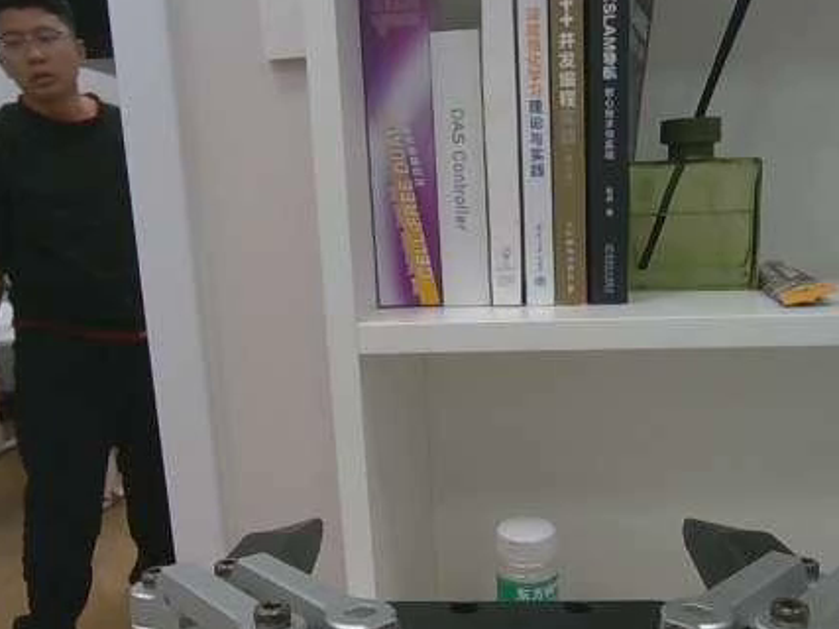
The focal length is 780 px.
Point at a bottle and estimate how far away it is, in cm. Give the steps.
Position in the image: (525, 537)
Edge pixels: (498, 559), (555, 559)
Size in the image = 555 − 498 = 57 px
Physical size ≈ 3.7 cm
Depth = focal length × physical size / size in the image = 780 × 3.7 / 57 = 50.6 cm
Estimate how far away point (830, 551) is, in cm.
69.6
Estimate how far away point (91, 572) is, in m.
1.916
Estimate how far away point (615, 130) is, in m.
0.465
